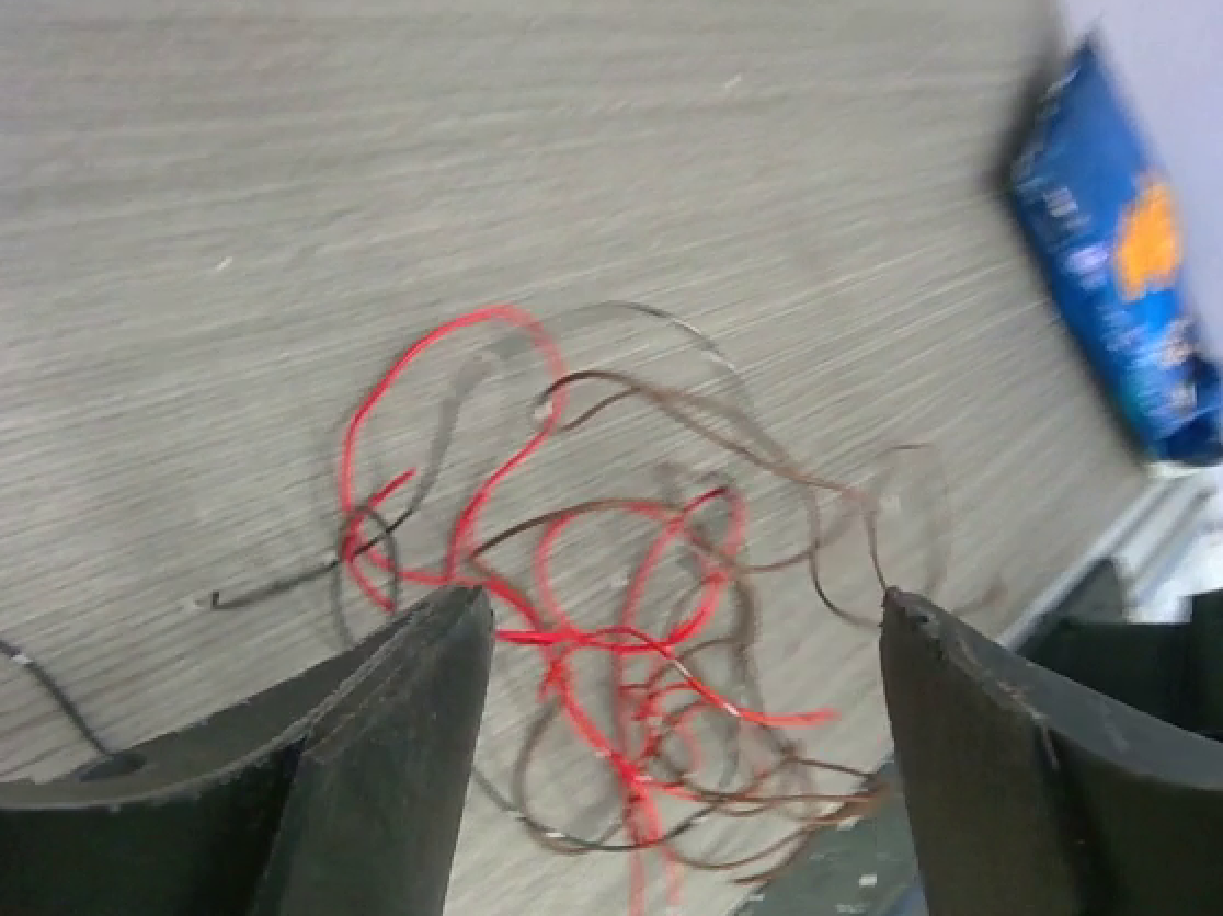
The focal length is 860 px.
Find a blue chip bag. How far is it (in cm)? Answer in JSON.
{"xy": [1092, 200], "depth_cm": 49.9}
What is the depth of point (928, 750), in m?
0.12
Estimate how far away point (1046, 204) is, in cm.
48.4
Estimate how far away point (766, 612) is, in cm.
33.2
